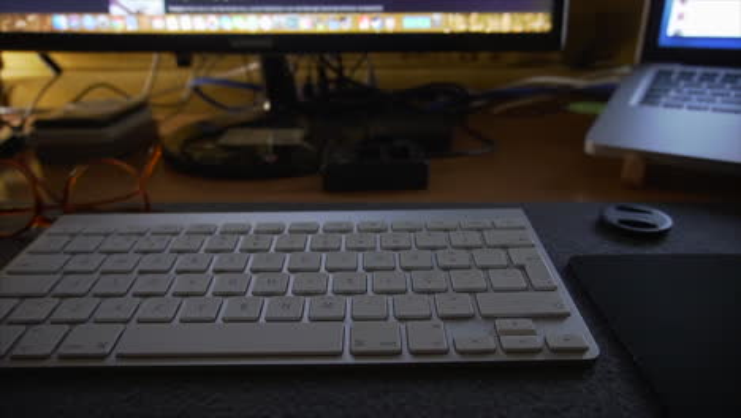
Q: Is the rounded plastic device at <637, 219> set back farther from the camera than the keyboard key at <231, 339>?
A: Yes
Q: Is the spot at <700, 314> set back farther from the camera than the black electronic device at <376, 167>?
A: No
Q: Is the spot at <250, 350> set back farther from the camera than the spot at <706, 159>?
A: No
